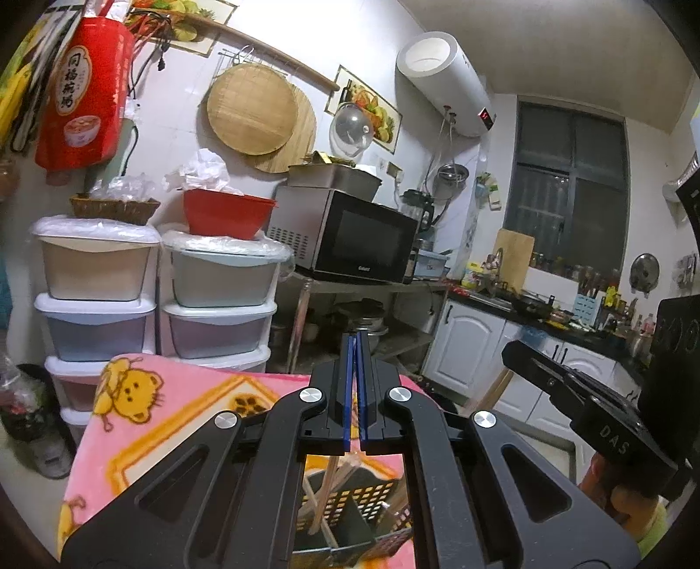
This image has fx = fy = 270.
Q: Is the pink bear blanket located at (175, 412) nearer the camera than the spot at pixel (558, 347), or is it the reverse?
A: The pink bear blanket located at (175, 412).
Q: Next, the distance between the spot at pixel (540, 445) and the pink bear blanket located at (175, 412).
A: Approximately 1908 mm.
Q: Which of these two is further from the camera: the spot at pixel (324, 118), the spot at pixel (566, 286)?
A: The spot at pixel (566, 286).
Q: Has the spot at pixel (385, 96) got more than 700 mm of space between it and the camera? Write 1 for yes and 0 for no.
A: 1
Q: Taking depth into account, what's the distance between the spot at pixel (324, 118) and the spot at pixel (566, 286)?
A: Approximately 2024 mm.
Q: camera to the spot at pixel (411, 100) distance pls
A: Approximately 1476 mm.
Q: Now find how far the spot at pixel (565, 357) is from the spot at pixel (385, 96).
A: Approximately 1880 mm.
